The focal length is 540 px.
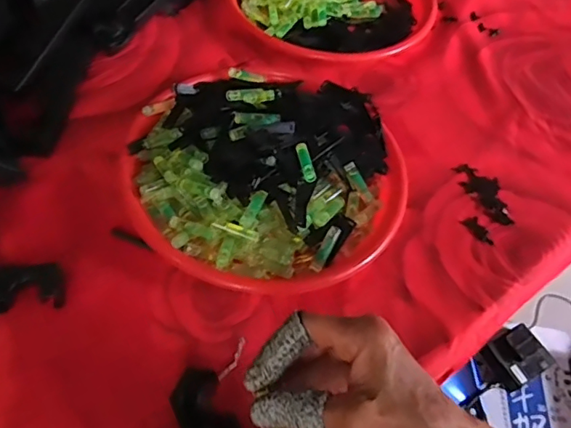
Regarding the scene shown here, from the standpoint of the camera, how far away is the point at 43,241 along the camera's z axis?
1.511 feet

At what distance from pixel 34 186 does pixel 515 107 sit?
0.50 m

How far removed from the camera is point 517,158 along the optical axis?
1.816ft

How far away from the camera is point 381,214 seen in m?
0.48

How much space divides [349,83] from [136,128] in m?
0.24

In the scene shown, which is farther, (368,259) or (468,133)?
(468,133)

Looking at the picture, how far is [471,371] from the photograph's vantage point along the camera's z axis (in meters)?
0.83

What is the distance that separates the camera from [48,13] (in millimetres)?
572

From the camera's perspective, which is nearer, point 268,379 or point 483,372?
point 268,379

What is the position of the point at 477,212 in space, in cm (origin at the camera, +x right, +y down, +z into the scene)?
(17.7, -0.2, 50.6)

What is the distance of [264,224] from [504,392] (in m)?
0.57

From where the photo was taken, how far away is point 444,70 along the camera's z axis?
0.61m

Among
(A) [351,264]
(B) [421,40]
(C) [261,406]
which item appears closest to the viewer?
(C) [261,406]

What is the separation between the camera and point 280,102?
1.623 feet

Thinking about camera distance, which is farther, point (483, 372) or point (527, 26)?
point (483, 372)

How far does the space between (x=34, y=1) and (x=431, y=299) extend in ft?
1.68

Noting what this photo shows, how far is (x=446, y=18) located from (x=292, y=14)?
203mm

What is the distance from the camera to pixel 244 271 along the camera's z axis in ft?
1.42

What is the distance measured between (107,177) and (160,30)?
222mm

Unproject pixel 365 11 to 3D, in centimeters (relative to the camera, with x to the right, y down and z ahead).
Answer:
(9.9, -25.1, 65.6)

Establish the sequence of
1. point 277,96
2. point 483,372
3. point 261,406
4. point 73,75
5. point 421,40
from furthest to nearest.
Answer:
point 483,372
point 421,40
point 73,75
point 277,96
point 261,406

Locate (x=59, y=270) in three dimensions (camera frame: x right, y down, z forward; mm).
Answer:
(-184, 46, 435)

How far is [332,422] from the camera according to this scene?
11.36 inches
